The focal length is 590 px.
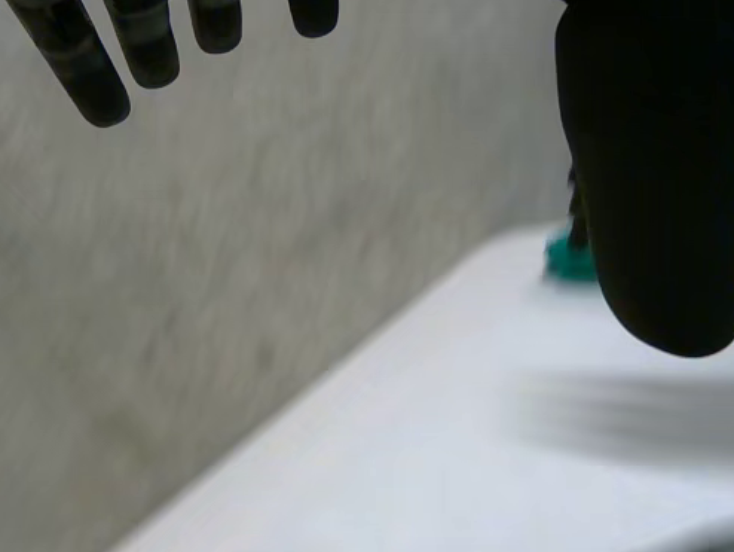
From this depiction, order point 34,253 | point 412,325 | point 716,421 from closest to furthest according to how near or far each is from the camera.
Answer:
point 716,421 → point 34,253 → point 412,325

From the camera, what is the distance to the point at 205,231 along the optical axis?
660mm

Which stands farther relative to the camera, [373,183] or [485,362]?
[373,183]

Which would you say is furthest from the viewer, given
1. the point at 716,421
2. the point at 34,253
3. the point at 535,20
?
the point at 535,20

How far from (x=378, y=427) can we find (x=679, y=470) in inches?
10.71

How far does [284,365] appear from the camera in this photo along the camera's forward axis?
28.06 inches

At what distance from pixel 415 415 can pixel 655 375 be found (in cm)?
20.9

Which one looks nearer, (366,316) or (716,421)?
(716,421)

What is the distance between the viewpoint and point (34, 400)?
0.545 metres

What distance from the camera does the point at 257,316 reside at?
2.281 feet

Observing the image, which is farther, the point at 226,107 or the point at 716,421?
the point at 226,107

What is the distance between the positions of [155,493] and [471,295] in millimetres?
442

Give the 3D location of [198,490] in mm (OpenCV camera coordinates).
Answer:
(-180, 228, 617)

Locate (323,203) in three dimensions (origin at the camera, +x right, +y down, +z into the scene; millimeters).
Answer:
(-58, -96, 761)

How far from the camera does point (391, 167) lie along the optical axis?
835 millimetres

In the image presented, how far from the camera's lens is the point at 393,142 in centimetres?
83.9

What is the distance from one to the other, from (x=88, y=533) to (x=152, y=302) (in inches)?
9.33

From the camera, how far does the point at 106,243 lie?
59.2cm

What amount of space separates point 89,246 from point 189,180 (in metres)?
0.133

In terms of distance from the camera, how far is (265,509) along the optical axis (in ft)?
1.732

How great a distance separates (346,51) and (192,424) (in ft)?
1.734

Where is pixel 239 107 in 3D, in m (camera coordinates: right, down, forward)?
(-0.155, -0.205, 0.694)

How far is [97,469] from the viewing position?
576 millimetres
